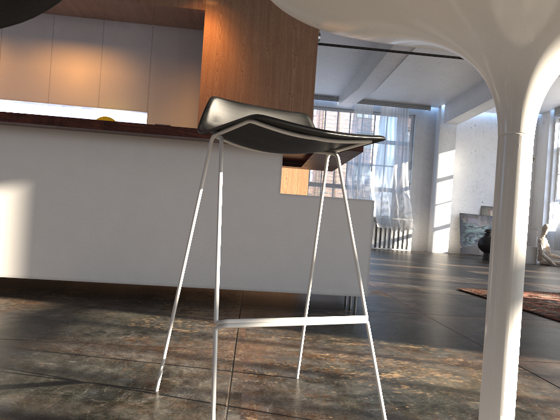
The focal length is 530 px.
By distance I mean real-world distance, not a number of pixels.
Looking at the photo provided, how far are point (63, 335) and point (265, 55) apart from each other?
3653mm

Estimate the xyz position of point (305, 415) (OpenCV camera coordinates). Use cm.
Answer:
(7, 53, 137)

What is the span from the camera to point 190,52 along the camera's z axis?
5.64 m

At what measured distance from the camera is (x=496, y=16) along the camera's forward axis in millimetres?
715

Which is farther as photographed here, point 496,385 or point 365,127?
point 365,127

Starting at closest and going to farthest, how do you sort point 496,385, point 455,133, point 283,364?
point 496,385 → point 283,364 → point 455,133

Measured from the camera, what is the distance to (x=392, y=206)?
45.8 feet

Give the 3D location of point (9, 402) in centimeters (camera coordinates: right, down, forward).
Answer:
(-67, 48, 136)

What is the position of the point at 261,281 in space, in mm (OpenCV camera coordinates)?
(-100, 401, 2978)

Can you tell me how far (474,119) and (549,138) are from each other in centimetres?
203

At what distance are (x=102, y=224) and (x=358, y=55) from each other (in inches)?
348

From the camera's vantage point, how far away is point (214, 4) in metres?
5.11

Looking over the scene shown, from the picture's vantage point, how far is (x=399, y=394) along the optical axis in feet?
5.20

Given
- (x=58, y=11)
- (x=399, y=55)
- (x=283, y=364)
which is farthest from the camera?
(x=399, y=55)

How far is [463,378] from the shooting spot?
1804 mm

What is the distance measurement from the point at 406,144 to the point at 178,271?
1227 centimetres

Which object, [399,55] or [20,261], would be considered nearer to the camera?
[20,261]

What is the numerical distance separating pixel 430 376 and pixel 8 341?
151cm

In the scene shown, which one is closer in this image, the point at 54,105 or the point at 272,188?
the point at 272,188

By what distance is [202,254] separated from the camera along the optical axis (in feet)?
9.72

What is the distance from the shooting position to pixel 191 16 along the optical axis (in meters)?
5.29

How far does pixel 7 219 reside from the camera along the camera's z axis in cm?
292

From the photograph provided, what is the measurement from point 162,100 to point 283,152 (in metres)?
4.45
